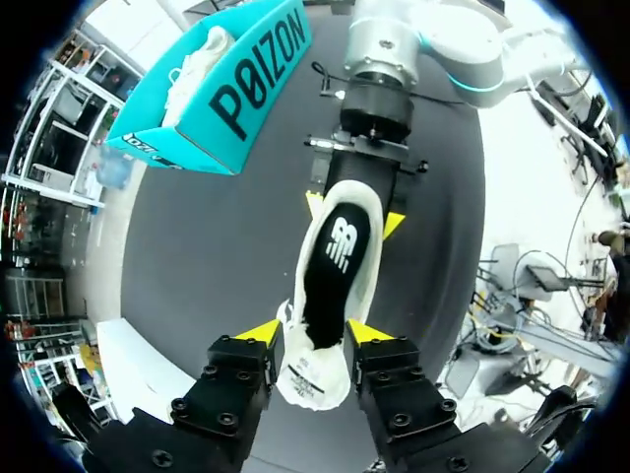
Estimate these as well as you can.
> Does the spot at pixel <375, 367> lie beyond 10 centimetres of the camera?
no
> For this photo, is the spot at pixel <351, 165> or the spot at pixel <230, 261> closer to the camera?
spot at pixel <351, 165>
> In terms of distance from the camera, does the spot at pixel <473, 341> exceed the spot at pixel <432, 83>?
yes
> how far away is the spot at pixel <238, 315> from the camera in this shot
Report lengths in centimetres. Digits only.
29.1
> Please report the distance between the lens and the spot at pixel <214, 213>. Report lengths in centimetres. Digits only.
31.3
